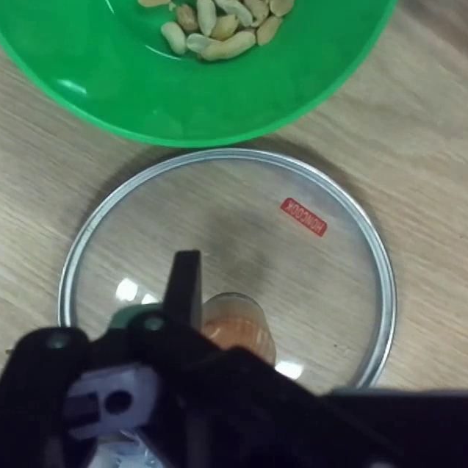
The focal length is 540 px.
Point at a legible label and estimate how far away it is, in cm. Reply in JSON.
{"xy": [292, 208], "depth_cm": 28.2}
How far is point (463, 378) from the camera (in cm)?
30.6
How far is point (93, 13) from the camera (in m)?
0.23
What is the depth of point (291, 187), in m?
0.28
